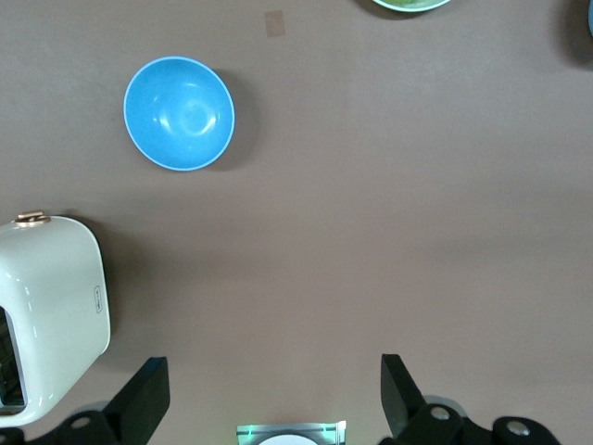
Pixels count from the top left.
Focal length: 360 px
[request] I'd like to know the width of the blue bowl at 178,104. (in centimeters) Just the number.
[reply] 13.5
